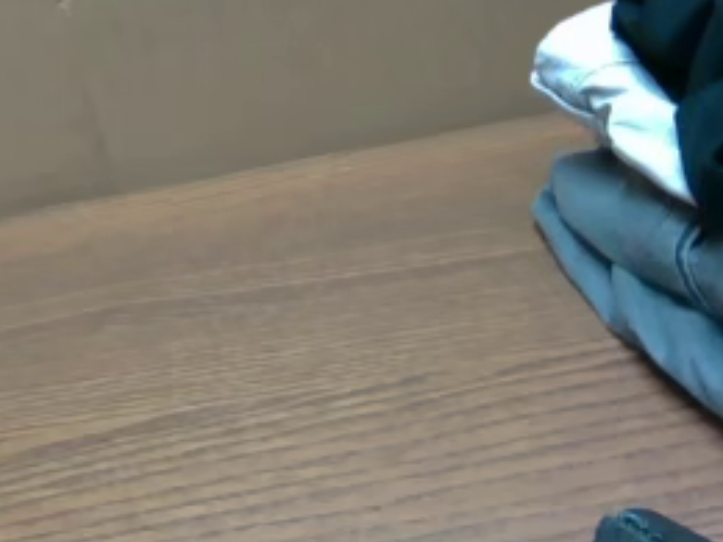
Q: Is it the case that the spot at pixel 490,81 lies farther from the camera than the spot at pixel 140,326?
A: yes
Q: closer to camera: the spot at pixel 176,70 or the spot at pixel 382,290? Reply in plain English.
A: Looks like the spot at pixel 382,290.
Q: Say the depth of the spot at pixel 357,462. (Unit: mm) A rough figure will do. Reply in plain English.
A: Depth: 369 mm.
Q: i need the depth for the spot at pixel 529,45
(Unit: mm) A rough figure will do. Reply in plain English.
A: That's 640 mm.
